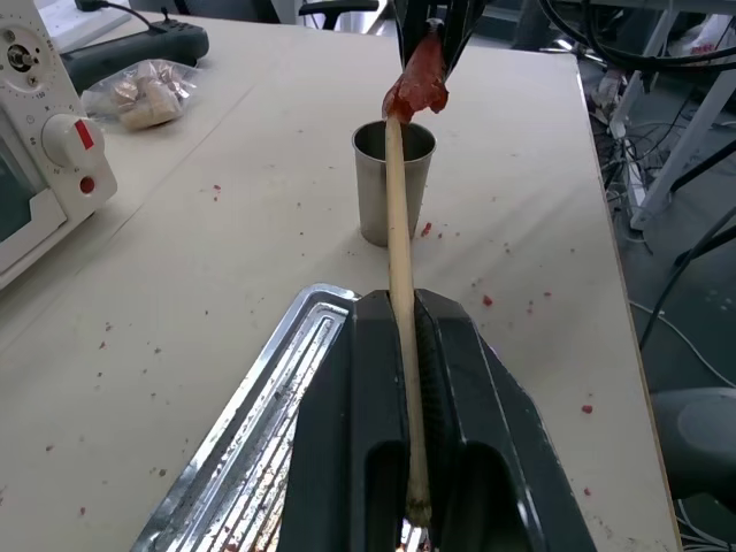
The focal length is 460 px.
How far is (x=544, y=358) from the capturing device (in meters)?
0.273

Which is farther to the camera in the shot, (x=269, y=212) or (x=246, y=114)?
(x=246, y=114)

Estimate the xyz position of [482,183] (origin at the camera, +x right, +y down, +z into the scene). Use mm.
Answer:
(103, -85, 409)

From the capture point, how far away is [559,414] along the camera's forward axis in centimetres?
24.7

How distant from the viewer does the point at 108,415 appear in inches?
9.99

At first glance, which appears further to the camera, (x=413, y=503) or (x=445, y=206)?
(x=445, y=206)

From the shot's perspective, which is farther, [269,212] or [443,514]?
[269,212]

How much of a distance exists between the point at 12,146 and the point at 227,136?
20.9 cm

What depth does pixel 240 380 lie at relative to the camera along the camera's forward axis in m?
0.268

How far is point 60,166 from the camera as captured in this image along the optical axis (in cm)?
31.8

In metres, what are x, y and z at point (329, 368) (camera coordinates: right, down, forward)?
(-0.006, 0.014, 0.072)

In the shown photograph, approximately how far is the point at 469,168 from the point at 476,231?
93 millimetres

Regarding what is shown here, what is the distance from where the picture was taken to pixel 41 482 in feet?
0.749

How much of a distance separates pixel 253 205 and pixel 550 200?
0.839 feet

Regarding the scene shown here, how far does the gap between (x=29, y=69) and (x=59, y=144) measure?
1.84 inches

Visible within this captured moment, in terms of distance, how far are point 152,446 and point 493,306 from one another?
222 millimetres

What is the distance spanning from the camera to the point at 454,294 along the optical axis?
31.2 cm

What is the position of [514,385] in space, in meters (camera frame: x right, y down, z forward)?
(0.022, 0.016, 0.068)

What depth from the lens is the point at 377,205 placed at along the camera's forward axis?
31.6cm

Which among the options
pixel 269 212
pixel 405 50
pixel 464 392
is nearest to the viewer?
pixel 464 392

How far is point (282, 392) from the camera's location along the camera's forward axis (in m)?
0.259

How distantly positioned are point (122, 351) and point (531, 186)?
0.349 m

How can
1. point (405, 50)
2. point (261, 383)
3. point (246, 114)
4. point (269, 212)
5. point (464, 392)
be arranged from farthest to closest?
point (246, 114) → point (269, 212) → point (261, 383) → point (405, 50) → point (464, 392)
